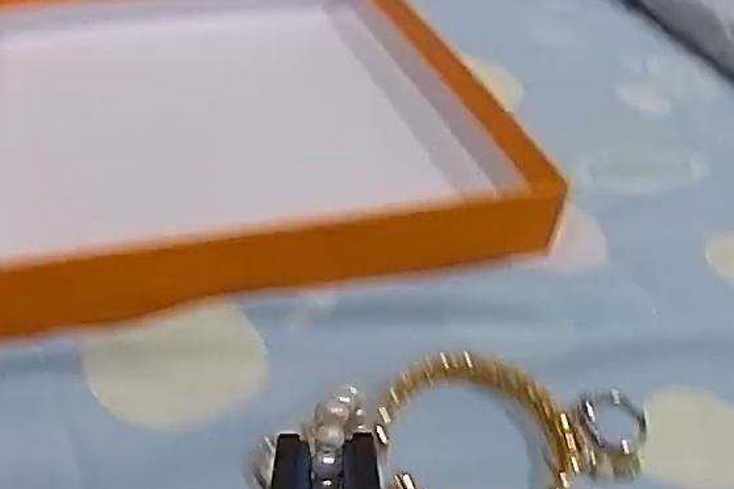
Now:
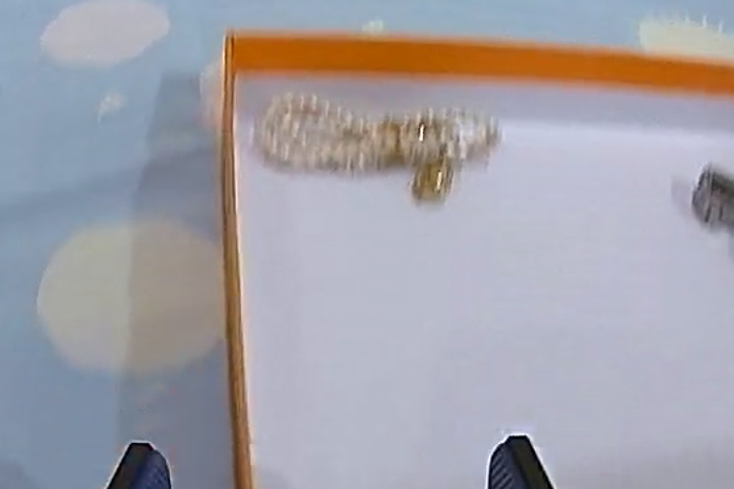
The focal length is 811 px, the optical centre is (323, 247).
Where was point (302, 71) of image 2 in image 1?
[4, 5]
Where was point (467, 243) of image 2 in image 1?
[101, 76]
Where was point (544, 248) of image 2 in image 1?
[150, 73]
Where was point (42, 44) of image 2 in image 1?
out of view
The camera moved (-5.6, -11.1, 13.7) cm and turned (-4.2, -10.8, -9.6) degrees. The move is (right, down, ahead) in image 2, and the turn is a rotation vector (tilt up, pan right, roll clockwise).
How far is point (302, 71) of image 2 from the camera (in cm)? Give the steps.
In image 1: (4, 5)
Lens distortion: too large to triangulate
Depth by eye ~ 23.1 cm
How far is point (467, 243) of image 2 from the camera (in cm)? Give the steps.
In image 1: (101, 76)
Lens distortion: too large to triangulate
Depth by eye ~ 21.6 cm
